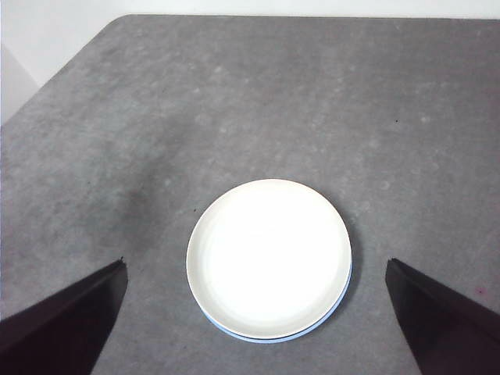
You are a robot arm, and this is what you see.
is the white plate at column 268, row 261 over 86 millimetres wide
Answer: yes
